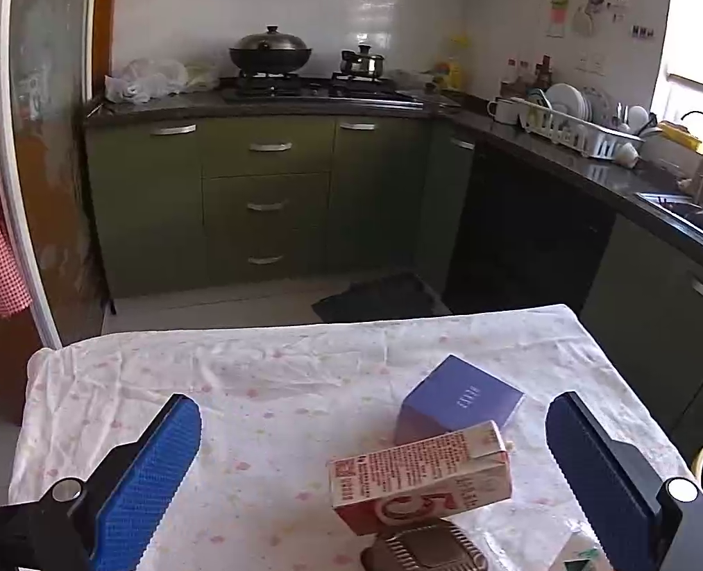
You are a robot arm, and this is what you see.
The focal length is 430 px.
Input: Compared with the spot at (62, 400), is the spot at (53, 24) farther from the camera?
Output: yes
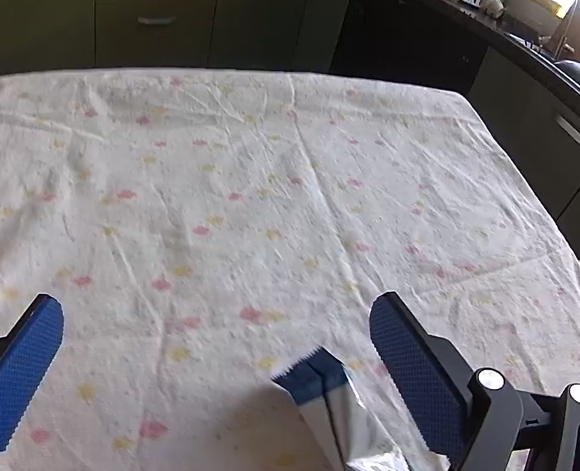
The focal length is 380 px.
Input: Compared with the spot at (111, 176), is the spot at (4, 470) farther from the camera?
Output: no
